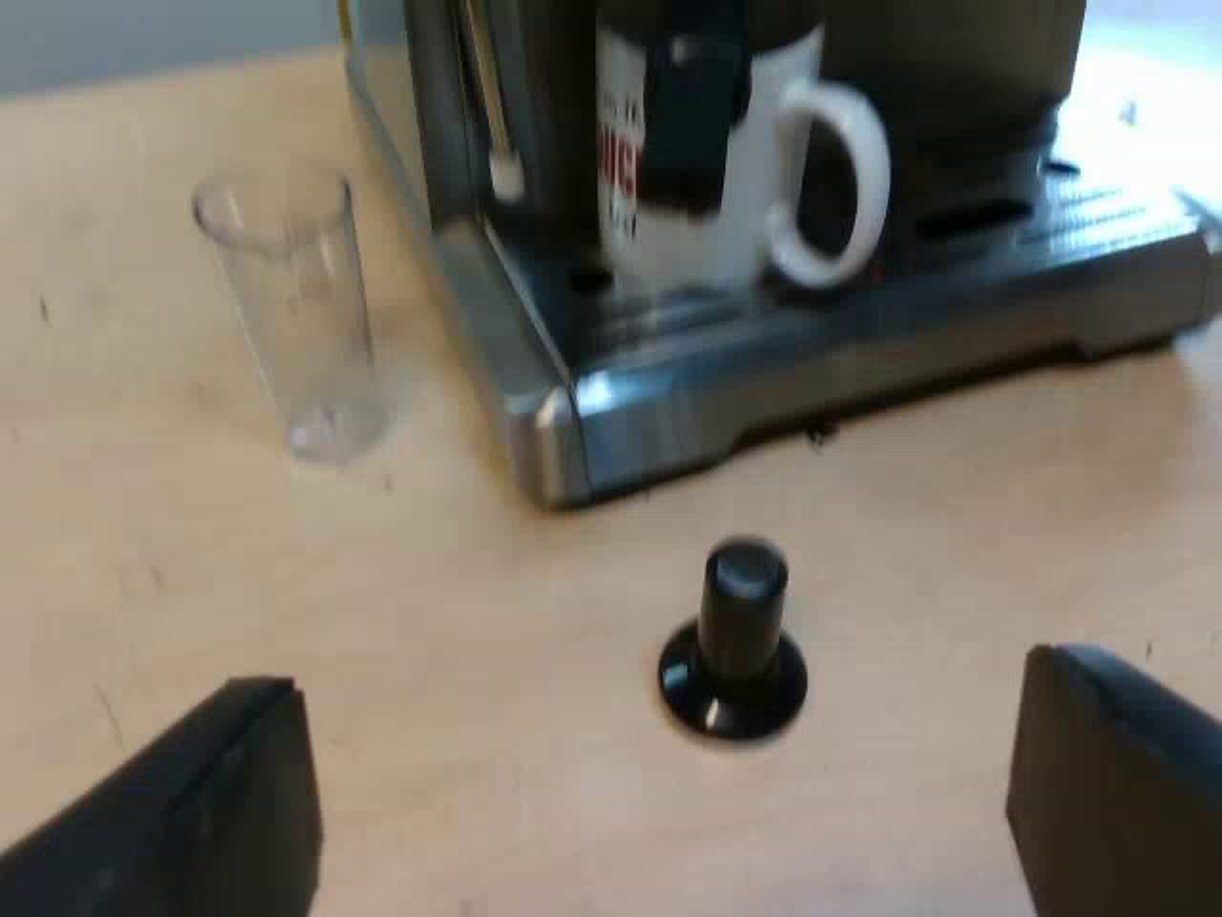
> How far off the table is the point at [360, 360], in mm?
44 millimeters
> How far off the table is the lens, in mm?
331 millimeters
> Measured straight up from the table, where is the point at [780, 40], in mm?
149 millimeters
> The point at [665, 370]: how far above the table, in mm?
54 millimeters
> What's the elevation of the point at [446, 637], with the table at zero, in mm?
0 millimeters
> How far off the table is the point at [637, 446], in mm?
31 millimeters
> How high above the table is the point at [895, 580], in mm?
0 millimeters
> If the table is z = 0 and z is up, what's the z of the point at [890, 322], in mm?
52 millimeters
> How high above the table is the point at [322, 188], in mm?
106 millimeters
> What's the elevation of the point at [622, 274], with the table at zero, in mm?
56 millimeters
